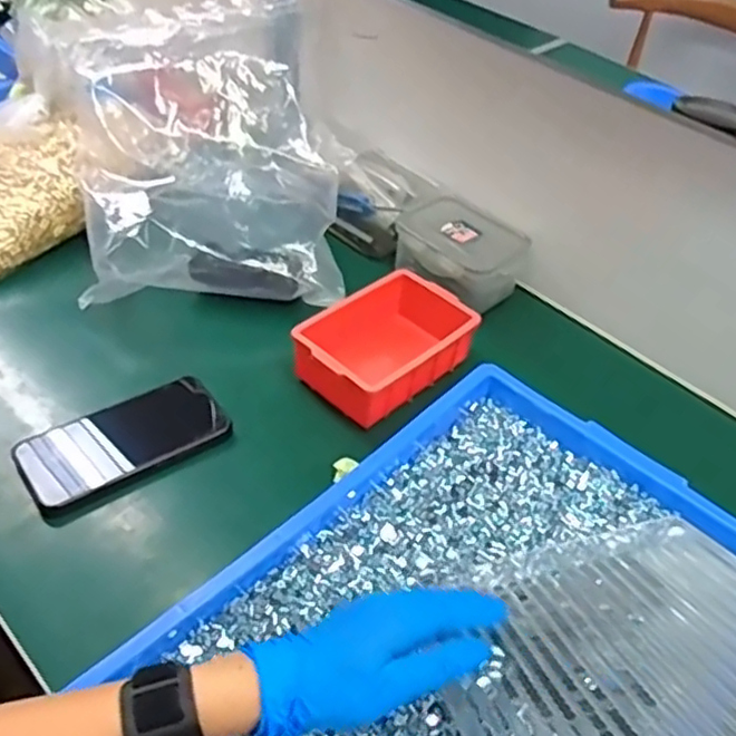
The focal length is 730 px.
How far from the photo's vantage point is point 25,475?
554 mm

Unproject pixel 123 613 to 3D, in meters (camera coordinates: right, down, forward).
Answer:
(-0.177, 0.178, 0.520)

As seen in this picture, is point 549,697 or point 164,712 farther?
point 549,697

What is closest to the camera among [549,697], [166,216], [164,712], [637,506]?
[164,712]

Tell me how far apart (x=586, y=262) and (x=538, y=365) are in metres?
0.183

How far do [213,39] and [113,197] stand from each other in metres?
0.222

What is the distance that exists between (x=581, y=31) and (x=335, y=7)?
1.306m

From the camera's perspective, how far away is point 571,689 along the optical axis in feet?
1.277

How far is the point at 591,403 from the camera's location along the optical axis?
2.548 ft

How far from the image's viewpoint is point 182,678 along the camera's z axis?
0.355m

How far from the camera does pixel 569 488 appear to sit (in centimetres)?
58.0

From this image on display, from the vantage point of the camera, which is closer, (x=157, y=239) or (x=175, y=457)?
(x=175, y=457)

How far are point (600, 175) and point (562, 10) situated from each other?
1.238 metres

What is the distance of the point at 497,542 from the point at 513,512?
0.110ft

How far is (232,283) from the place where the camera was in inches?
28.56

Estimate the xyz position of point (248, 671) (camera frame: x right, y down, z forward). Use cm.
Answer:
(-6.1, 15.5, 36.6)

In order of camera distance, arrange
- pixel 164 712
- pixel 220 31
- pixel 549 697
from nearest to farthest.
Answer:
pixel 164 712 < pixel 549 697 < pixel 220 31

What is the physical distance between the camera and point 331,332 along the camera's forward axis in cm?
67.8

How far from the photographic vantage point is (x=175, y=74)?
2.500 ft

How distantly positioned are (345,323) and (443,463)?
0.569 ft

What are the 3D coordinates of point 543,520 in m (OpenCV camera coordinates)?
(0.136, 0.118, 0.560)

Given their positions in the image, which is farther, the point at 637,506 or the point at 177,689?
the point at 637,506

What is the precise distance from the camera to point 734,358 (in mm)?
835
